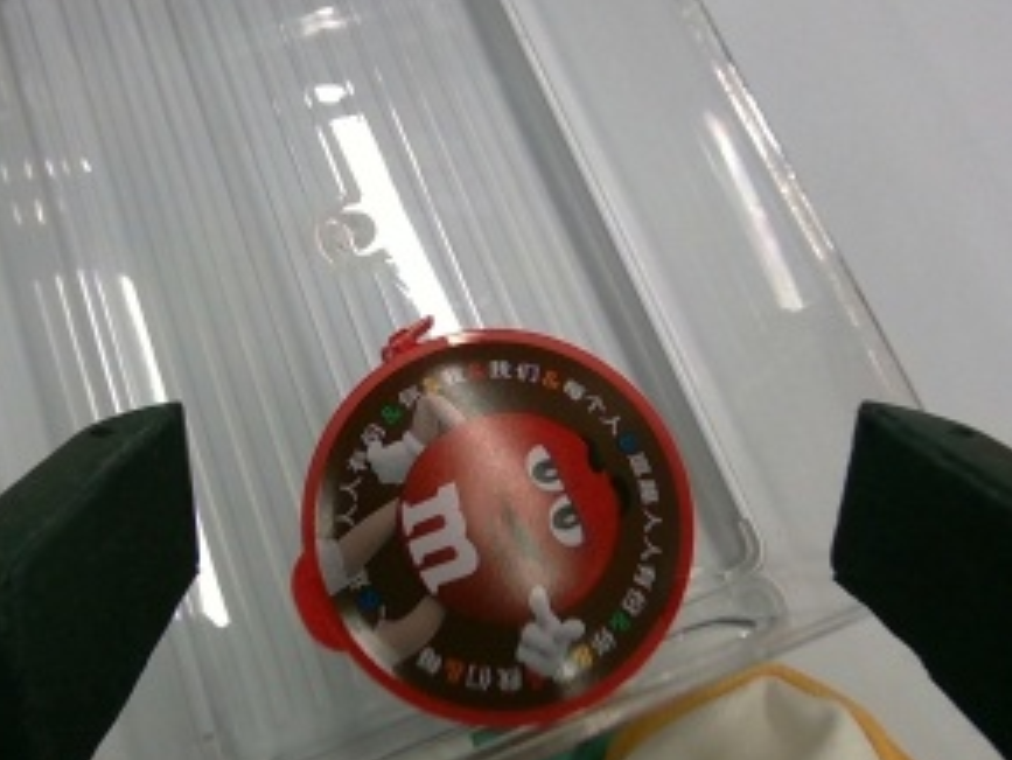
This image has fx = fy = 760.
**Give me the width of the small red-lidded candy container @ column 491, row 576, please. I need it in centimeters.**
6.3 cm

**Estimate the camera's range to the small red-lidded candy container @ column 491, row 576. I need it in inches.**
4.7 in

